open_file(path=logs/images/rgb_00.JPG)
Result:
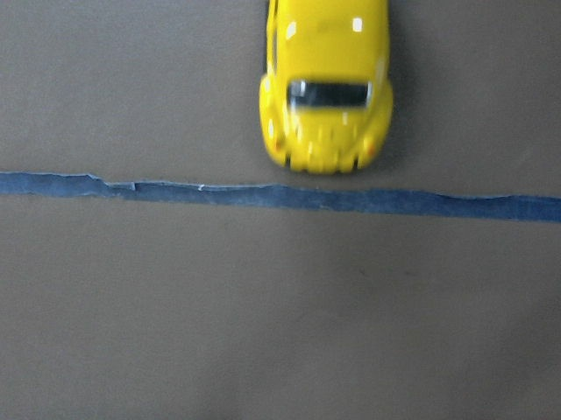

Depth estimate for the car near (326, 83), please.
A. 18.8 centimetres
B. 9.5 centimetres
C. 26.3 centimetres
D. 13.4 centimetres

D

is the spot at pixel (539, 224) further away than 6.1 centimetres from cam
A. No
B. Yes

B

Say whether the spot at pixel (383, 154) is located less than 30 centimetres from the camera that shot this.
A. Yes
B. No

A

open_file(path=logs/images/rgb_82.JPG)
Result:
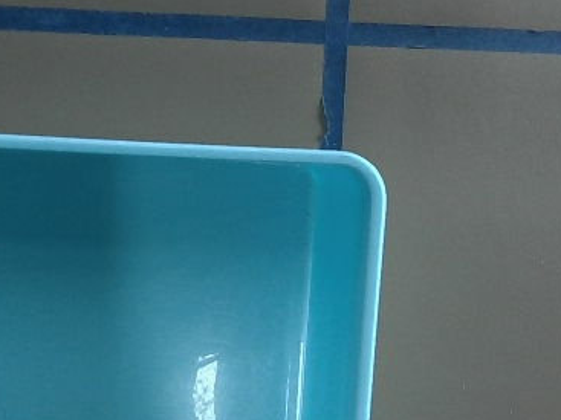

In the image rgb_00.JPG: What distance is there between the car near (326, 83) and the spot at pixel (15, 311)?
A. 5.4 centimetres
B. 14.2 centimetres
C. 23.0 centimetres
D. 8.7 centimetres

B

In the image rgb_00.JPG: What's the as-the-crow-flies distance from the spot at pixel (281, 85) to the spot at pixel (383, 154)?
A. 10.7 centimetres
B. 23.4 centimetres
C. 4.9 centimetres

C

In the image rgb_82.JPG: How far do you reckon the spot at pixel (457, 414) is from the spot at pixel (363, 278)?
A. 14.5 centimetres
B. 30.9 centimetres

A

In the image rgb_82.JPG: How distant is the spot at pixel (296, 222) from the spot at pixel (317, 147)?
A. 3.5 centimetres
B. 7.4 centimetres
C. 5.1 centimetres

A

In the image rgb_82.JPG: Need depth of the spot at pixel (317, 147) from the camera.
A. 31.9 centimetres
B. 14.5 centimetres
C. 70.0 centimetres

A

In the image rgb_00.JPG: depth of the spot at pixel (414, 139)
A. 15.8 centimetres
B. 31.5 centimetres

A

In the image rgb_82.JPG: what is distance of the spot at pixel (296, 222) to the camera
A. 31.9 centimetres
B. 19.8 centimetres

A

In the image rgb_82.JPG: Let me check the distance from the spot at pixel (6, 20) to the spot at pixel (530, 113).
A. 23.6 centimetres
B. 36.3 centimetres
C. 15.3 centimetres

A

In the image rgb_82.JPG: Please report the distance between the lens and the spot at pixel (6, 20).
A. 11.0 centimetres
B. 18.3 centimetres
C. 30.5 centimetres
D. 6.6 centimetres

C

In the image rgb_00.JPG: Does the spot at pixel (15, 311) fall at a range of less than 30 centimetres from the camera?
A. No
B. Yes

B

